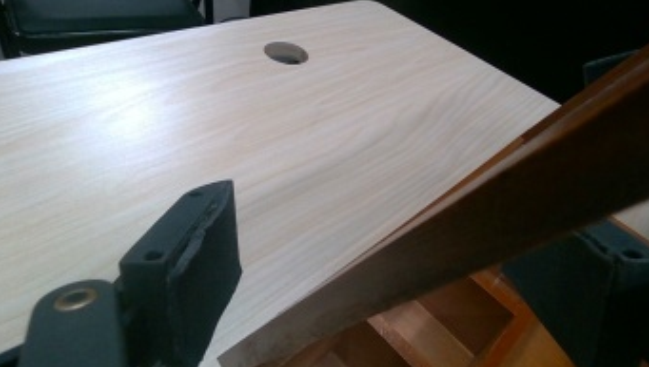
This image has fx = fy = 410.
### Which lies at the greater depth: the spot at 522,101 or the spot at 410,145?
The spot at 522,101.

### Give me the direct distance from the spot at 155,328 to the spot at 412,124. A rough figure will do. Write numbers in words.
Three hundred sixty-six millimetres.

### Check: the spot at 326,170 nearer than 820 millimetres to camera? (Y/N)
Y.

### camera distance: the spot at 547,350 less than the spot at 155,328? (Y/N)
N.

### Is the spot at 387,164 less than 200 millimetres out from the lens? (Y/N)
N.

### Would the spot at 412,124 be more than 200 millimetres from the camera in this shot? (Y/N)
Y.

